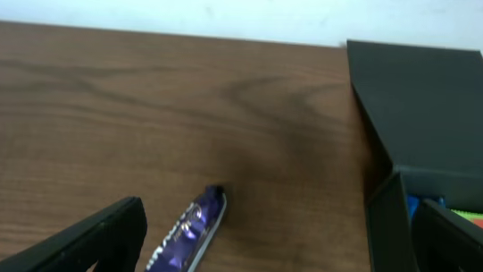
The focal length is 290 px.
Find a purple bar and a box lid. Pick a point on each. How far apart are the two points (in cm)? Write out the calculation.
Purple bar: at (188, 231), depth ≈ 24.2 cm
Box lid: at (435, 120), depth ≈ 29.6 cm
Offset across the image ≈ 25.4 cm
Depth offset = 29.6 - 24.2 = 5.4 cm
Straight-line distance = sqrt(offset across the image^2 + depth offset^2) = sqrt(25.4^2 + 5.4^2) = 26.0 cm
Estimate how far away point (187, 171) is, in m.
0.301
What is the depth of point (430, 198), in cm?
25.8
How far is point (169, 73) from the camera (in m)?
0.377
